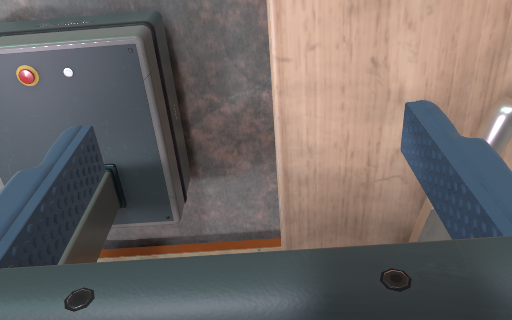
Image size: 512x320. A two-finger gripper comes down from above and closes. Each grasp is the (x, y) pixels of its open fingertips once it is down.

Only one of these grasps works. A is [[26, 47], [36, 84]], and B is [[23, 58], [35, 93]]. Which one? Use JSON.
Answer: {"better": "B", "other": "slips"}

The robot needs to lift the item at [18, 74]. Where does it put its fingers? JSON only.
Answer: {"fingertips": [[14, 70], [38, 81]]}

